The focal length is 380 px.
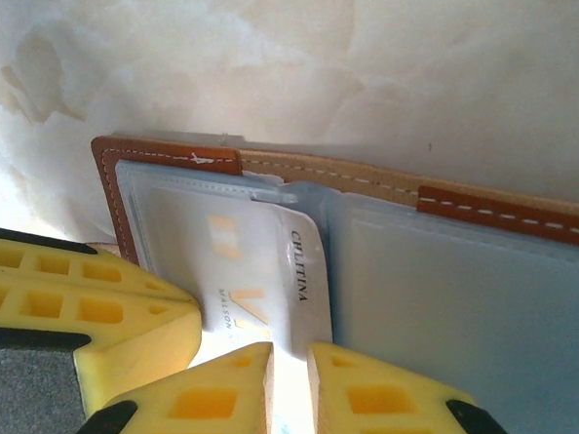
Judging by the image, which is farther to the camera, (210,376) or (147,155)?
(147,155)

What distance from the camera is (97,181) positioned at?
13.3 centimetres

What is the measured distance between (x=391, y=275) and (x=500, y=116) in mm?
37

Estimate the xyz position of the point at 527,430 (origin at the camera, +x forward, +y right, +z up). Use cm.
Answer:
(7.9, 4.9, -4.4)

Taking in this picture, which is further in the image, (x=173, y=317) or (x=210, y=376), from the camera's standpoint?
(x=173, y=317)

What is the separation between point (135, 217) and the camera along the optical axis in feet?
0.385

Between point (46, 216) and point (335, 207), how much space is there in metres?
0.145

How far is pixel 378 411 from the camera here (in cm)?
7.2

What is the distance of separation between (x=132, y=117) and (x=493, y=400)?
11.5cm

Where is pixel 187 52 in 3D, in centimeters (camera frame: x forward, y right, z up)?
(9.0, -2.4, 3.9)

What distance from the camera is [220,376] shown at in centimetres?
7.2

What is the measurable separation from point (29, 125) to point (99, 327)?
99 millimetres

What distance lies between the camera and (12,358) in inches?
2.81

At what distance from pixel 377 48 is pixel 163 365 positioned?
91 mm

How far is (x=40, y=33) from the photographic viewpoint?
0.116 metres

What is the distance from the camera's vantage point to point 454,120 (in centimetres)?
6.5

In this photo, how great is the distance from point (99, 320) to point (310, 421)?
66 millimetres

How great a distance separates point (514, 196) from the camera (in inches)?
2.53

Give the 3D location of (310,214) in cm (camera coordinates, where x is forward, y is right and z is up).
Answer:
(8.3, 0.5, 0.1)

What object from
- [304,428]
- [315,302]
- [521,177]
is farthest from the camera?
[304,428]

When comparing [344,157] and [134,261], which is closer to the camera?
[344,157]

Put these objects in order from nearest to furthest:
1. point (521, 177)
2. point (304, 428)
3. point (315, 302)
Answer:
point (521, 177)
point (315, 302)
point (304, 428)

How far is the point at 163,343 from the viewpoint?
0.098 metres
